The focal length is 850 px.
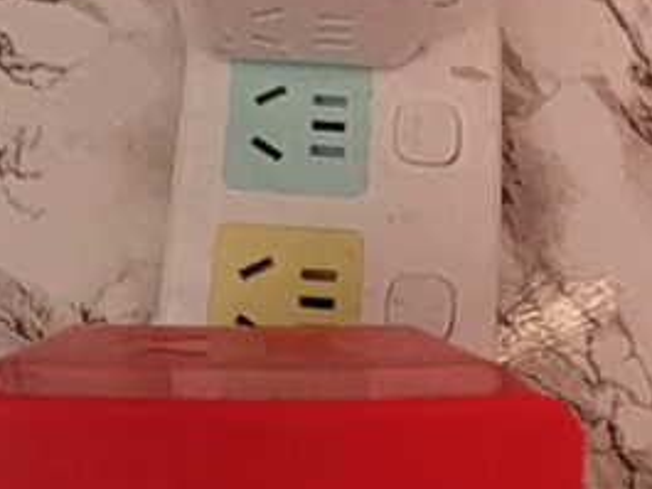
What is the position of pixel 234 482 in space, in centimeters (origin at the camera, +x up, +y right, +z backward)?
(-1.9, -0.7, -6.6)

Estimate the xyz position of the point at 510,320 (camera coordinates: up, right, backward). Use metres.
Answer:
(-0.020, 0.049, -0.224)

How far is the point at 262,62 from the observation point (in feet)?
0.661

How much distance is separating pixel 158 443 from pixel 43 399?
10 millimetres

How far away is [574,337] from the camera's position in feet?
0.734

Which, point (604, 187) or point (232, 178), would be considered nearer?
point (232, 178)

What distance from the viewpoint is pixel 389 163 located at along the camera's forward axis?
0.651ft

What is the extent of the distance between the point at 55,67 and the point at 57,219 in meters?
0.045

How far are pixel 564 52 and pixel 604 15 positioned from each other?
0.019m

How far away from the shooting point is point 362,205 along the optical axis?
0.197 metres

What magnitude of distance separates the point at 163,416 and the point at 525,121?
0.617 feet

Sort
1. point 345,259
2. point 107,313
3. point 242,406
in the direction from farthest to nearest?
point 107,313 > point 345,259 > point 242,406

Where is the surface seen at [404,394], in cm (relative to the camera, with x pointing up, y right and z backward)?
(-1.2, 0.7, -7.0)

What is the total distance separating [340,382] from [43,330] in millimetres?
159

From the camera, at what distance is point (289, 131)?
0.653 feet

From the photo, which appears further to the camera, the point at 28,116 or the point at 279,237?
the point at 28,116

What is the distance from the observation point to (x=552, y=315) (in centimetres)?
22.5

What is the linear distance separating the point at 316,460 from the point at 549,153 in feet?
0.599

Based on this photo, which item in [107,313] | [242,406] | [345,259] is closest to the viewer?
[242,406]

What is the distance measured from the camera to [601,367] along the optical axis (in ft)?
0.731

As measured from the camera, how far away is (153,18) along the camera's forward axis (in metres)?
0.235

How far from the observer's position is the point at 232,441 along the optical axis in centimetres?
6.6

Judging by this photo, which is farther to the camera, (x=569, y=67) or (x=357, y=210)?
(x=569, y=67)
